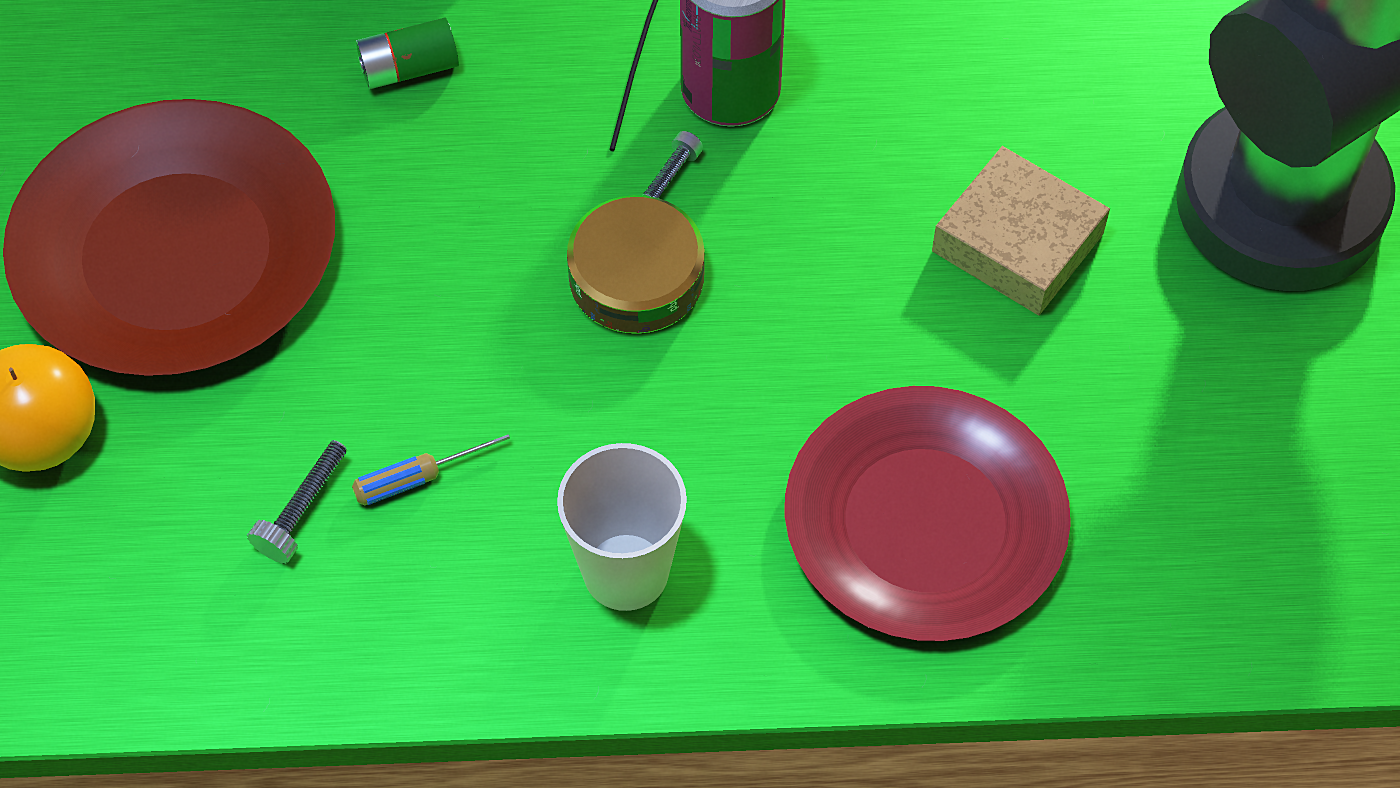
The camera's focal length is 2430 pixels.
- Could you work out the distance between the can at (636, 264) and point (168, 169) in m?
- About 0.32m.
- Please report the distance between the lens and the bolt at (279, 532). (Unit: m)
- About 1.41m.
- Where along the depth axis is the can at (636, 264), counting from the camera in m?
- About 1.49m.
